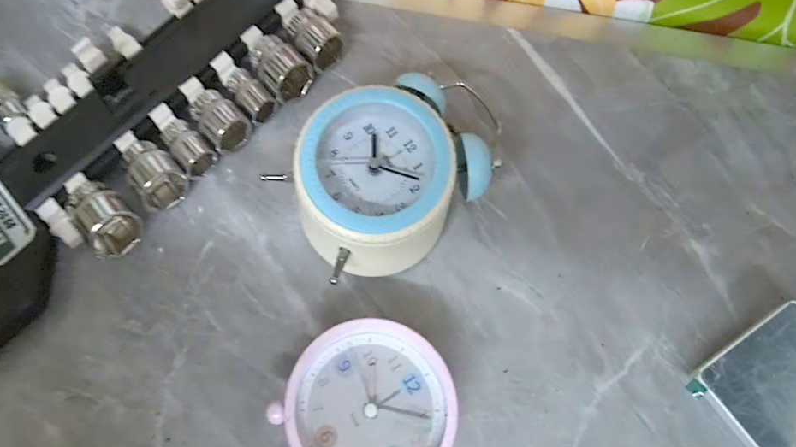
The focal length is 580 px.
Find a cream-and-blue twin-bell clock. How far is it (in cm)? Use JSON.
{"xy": [383, 163], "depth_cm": 29.3}
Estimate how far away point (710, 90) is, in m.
0.35
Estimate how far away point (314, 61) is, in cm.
34.7
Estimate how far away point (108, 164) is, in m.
0.34
